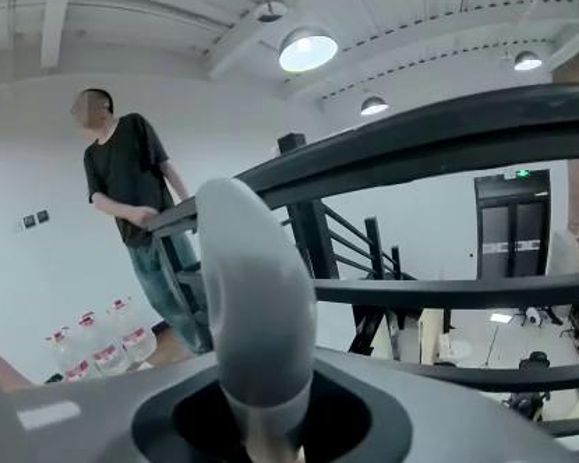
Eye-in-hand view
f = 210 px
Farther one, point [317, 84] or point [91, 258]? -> point [317, 84]
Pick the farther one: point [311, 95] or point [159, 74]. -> point [311, 95]
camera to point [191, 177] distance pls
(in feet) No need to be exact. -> 7 feet
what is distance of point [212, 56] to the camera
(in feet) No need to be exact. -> 7 feet
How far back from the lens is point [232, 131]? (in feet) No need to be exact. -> 9 feet
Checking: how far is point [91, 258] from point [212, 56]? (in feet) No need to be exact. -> 9 feet
